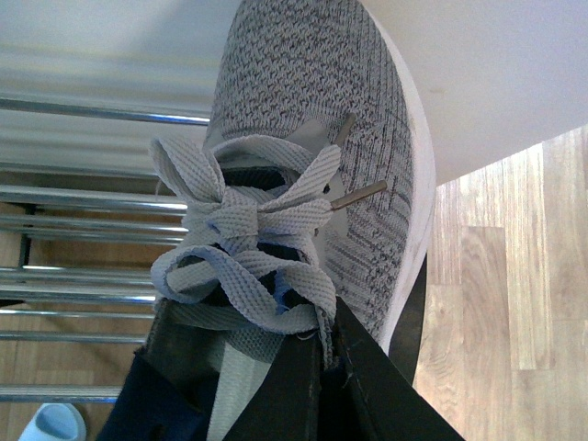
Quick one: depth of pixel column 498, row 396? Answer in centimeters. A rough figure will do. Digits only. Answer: 77
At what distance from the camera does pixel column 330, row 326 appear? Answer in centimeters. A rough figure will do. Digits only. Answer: 8
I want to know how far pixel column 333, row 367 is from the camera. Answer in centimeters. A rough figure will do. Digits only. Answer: 8
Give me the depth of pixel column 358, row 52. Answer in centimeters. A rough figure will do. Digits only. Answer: 13
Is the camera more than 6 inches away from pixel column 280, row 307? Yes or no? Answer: no
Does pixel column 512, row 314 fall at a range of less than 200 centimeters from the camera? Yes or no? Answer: yes
